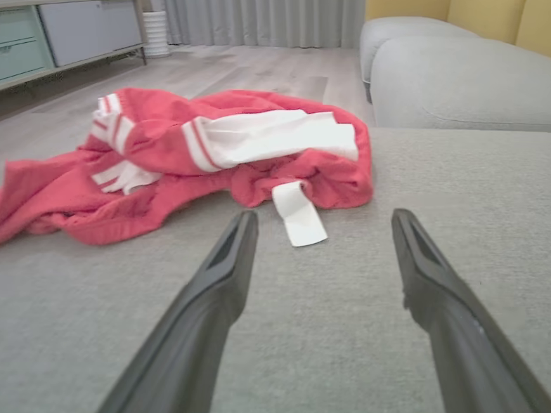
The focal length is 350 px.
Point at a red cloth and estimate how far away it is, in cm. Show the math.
Position in the image: (49, 199)
Endpoints: (3, 183), (366, 128)
Span in pixels = √((366 - 3)² + (183 - 128)²) = 367 px
Physical span ≈ 29.6 cm
Distance from the camera = focal length × physical span / span in pixels = 350 × 29.6 / 367 = 28.2 cm
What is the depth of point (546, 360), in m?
0.172
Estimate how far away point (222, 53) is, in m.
3.158
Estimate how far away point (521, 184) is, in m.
0.305
